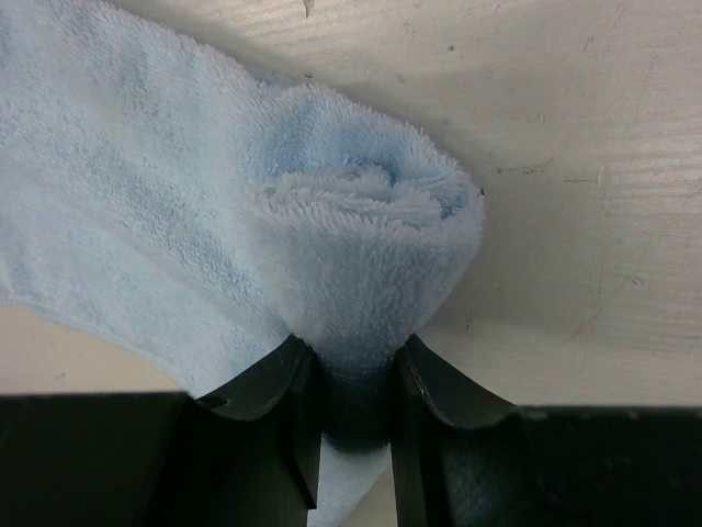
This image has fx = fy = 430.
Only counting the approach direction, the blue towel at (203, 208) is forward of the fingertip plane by 1.6 inches.
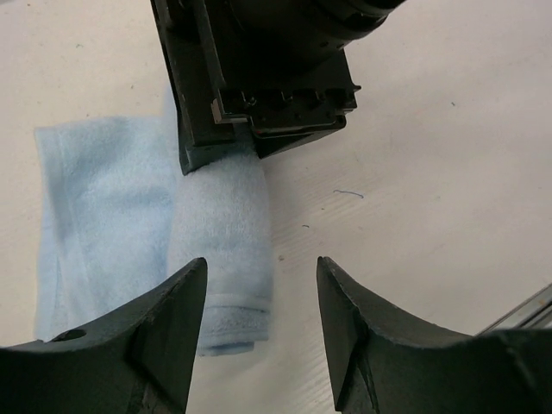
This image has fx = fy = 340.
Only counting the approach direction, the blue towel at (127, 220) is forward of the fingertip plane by 2.8 inches.
